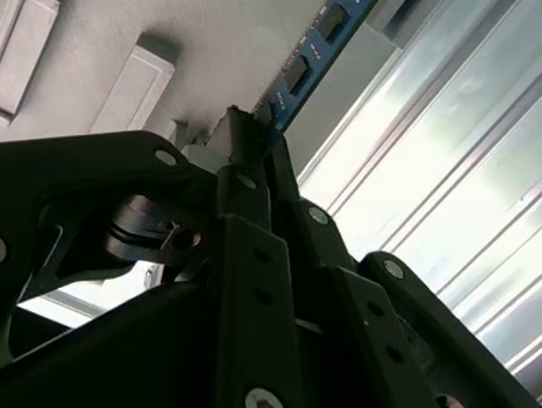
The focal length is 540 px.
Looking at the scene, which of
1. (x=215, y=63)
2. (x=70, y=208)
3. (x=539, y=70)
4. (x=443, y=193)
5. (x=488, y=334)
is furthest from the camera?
(x=488, y=334)

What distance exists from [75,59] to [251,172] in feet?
0.379

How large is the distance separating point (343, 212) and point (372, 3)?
14.1 centimetres

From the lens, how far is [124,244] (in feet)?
0.357

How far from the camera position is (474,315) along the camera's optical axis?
1.011ft

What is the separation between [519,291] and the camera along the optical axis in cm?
30.1

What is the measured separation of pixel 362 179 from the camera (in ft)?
0.838

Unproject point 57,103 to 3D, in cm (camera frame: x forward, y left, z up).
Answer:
(21.5, 8.8, 4.2)

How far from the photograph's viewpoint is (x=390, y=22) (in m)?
0.192

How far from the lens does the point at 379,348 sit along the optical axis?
8.8 cm

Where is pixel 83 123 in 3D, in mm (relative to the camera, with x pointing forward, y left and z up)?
(220, 79, 34)

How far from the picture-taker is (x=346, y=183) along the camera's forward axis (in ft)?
0.838

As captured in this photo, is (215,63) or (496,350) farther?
(496,350)

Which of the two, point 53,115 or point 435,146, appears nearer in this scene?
point 53,115

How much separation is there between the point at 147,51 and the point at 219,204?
108 mm

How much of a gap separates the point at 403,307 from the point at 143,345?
0.064 meters

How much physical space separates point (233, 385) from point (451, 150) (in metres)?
0.207

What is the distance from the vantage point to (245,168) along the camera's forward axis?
130 millimetres

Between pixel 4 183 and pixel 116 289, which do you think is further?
pixel 116 289

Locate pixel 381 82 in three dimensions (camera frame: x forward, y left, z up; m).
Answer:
(0.230, -0.046, 0.051)

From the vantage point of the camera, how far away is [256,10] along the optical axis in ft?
0.667

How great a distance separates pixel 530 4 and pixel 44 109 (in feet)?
0.652

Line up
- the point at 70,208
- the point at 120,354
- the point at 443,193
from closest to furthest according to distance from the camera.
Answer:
the point at 120,354 → the point at 70,208 → the point at 443,193
